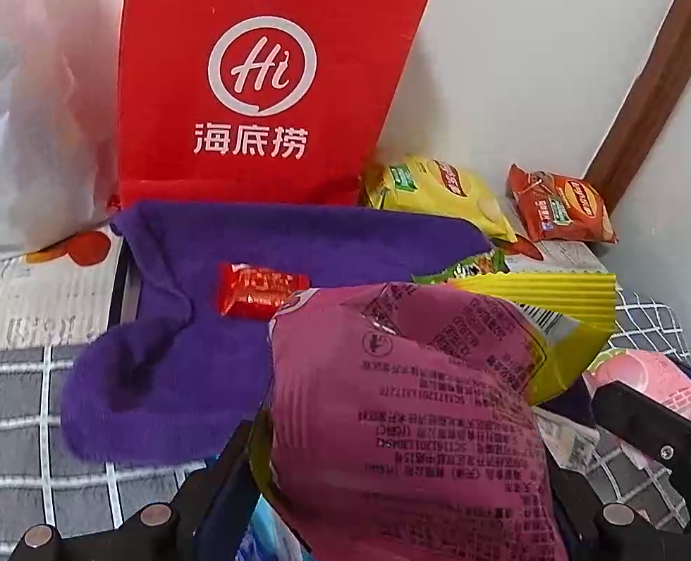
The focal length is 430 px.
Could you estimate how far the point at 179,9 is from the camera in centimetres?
24.9

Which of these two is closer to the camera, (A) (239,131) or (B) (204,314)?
(B) (204,314)

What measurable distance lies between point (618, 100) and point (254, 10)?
57.8 centimetres

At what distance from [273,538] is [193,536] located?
126mm

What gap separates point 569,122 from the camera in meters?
0.561

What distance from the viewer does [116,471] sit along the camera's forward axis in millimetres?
203

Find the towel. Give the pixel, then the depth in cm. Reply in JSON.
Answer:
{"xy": [161, 378], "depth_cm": 25.3}

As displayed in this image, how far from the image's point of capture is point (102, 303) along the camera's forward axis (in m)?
0.293

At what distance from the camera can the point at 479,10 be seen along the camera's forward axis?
1.350 feet

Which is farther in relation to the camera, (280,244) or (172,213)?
(280,244)

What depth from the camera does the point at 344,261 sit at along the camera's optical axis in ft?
1.265

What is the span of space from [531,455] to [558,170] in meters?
0.663

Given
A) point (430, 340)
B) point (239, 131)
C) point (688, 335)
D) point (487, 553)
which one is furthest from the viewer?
point (688, 335)

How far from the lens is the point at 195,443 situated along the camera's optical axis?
0.210m

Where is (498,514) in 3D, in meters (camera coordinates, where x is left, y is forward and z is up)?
(-0.028, 0.069, -0.044)

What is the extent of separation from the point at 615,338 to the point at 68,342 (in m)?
0.511

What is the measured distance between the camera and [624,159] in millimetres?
589

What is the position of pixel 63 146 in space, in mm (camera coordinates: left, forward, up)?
(227, 282, 111)
